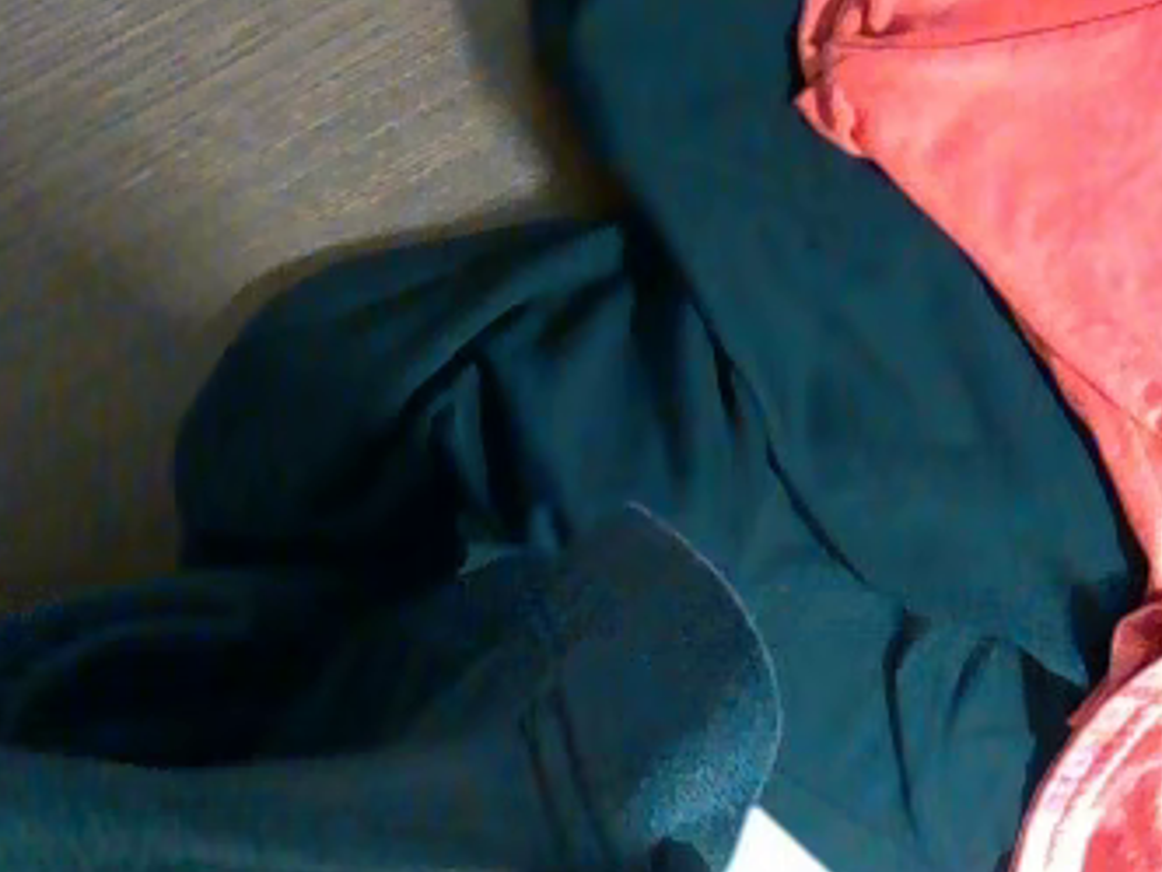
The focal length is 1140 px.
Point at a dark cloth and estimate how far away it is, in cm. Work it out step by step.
Position in the image: (743, 362)
Edges: (462, 240), (1135, 601)
Span in pixels = sqrt((1135 - 462)^2 + (601 - 240)^2) = 764 px
Physical span: about 22.3 cm
Depth = focal length * physical span / span in pixels = 1140 * 22.3 / 764 = 33.3 cm
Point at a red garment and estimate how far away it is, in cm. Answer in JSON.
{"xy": [1107, 64], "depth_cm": 31.8}
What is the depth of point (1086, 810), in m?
0.369
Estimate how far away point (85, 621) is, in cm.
28.6
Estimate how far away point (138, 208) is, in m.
0.298
